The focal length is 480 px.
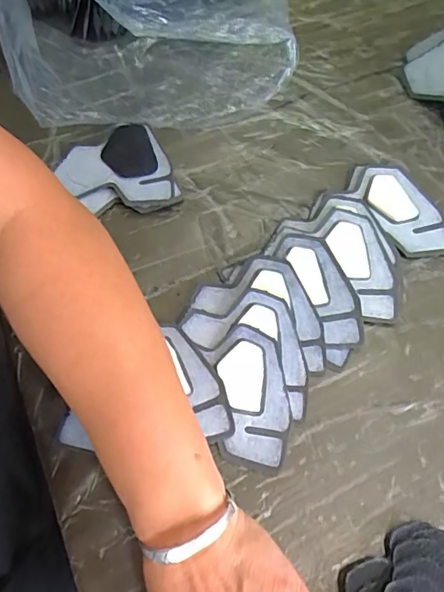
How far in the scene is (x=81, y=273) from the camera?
0.27 metres

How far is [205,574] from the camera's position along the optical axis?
0.27 metres

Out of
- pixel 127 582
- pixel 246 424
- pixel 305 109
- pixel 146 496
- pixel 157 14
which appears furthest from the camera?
pixel 305 109

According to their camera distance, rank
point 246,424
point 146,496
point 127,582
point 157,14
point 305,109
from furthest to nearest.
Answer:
point 305,109 > point 157,14 > point 246,424 > point 127,582 > point 146,496

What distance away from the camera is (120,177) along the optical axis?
1.480ft

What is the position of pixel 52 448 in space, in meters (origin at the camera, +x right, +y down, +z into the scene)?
(-0.127, 0.113, 0.364)

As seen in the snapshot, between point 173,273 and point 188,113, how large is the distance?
188 millimetres

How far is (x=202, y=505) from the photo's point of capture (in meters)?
0.28

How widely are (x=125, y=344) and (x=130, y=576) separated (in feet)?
0.56

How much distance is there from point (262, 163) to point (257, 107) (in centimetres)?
7.2

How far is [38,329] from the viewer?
277 millimetres

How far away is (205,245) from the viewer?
17.39 inches

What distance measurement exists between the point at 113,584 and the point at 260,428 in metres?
0.14

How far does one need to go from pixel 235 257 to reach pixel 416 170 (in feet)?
0.70

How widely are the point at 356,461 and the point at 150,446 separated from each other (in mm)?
174

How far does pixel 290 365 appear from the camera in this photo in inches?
15.40

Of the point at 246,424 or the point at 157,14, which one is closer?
the point at 246,424

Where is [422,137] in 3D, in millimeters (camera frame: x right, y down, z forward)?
(212, -169, 506)

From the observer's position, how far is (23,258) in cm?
26.3

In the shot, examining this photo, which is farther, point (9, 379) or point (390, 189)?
point (390, 189)

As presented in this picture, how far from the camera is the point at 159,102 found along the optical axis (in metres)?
0.50

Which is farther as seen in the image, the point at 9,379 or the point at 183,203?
the point at 183,203

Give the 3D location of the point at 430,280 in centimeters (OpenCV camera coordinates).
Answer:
(18.6, -1.5, 43.3)
